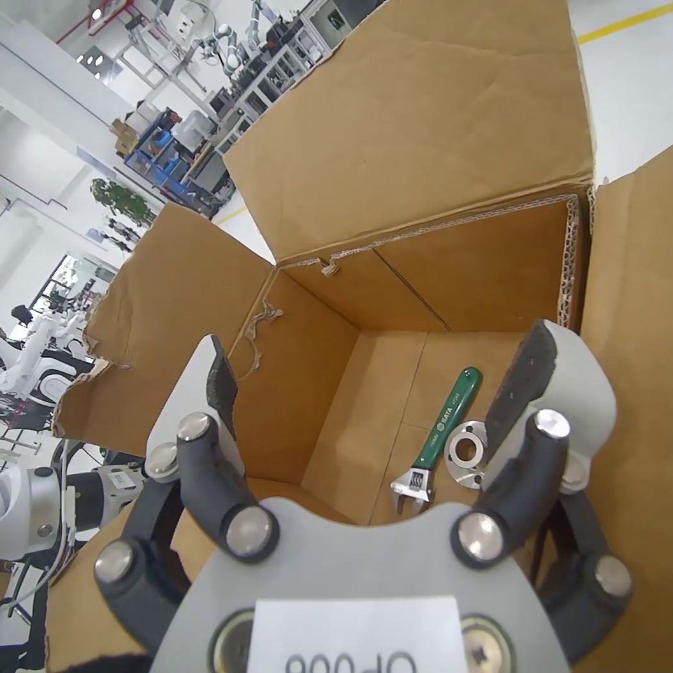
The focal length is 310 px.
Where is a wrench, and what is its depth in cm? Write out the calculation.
Position in the image: (445, 425)
Endpoints: (399, 512), (482, 379)
Size in pixels = √((482 - 399)² + (512 - 379)²) = 157 px
True size ≈ 14.8 cm
Distance from the camera = focal length · true size / size in pixels = 310 · 14.8 / 157 = 29.2 cm
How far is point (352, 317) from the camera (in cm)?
40.2
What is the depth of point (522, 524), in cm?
6.1
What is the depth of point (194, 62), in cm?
427.5
